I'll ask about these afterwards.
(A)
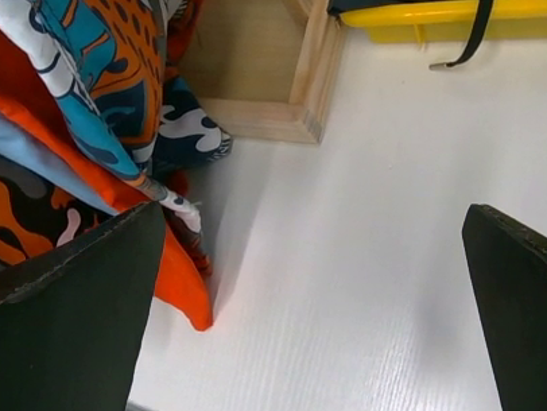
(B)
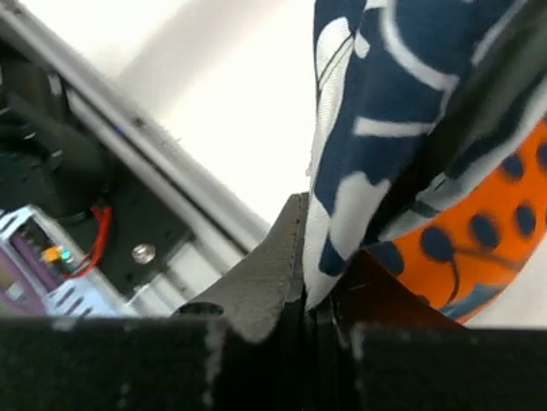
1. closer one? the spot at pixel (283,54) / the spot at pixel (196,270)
The spot at pixel (196,270)
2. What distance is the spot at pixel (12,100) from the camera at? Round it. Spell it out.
Thirty-one centimetres
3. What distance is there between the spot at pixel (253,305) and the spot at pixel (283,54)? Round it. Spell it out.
Forty-two centimetres
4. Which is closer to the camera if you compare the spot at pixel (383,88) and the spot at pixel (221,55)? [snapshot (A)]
The spot at pixel (383,88)
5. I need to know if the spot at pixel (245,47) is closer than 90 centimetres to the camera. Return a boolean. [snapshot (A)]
True
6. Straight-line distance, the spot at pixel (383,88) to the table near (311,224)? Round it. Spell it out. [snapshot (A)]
Thirteen centimetres
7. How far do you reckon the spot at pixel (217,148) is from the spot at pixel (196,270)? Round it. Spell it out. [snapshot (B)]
Ten centimetres
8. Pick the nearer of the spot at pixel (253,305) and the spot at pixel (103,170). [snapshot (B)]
The spot at pixel (253,305)
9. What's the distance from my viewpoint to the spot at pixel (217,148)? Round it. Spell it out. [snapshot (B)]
Forty-four centimetres
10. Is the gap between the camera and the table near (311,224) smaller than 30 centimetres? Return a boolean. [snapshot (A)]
False
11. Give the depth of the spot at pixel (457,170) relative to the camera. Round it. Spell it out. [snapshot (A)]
Forty centimetres
